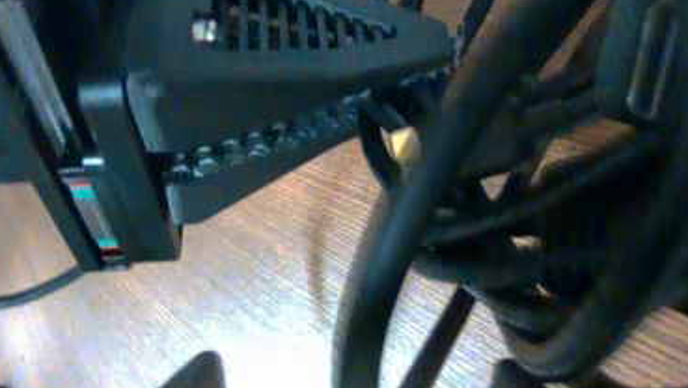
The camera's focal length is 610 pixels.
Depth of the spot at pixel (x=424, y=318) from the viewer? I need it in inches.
Depth: 8.5 inches.

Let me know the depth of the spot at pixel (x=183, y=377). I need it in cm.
The depth is 8.3 centimeters.

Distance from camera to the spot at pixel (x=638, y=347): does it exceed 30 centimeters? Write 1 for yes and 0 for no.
0

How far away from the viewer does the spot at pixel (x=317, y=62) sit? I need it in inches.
About 5.5 inches from the camera.

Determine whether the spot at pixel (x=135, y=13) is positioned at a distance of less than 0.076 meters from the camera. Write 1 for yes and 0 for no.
0

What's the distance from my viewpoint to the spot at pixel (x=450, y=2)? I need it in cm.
I'd estimate 24.6 centimeters.

